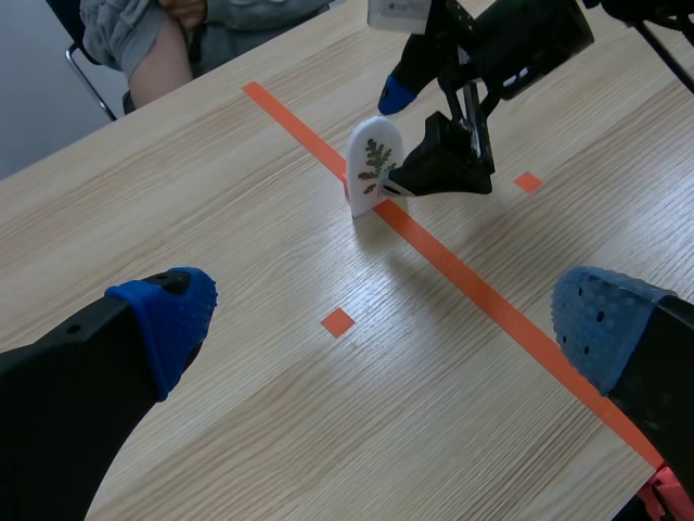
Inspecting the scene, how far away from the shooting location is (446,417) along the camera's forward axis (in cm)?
29.1

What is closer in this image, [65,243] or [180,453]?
[180,453]

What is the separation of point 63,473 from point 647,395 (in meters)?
0.10

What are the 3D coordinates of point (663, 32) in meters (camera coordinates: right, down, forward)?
(0.355, -0.271, 0.480)

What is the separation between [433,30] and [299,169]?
8.29 inches

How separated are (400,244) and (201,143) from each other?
0.863 ft

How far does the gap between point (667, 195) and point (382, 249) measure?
0.25 m

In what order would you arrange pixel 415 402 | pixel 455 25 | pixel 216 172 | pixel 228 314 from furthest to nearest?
pixel 216 172 > pixel 228 314 > pixel 415 402 > pixel 455 25

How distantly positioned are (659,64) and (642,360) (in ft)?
1.71

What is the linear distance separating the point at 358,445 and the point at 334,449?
0.02 m

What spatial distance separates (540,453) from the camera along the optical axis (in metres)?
0.27

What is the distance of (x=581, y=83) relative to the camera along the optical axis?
45.2 centimetres

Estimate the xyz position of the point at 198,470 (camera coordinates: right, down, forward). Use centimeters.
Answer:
(-10.5, 13.9, 29.2)

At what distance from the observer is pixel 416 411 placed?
29.5 centimetres

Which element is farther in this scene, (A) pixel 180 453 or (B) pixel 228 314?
(B) pixel 228 314

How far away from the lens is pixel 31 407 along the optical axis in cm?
6.1

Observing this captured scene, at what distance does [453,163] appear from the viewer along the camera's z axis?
25.8 centimetres

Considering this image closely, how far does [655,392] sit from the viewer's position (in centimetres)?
7.9

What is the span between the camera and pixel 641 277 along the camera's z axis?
32.8cm

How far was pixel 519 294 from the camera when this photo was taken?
33.2 centimetres

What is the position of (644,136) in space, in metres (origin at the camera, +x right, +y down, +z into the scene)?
(0.281, -0.128, 0.402)

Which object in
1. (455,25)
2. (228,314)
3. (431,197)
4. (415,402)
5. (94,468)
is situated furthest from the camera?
(431,197)

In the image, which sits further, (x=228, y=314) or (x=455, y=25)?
(x=228, y=314)
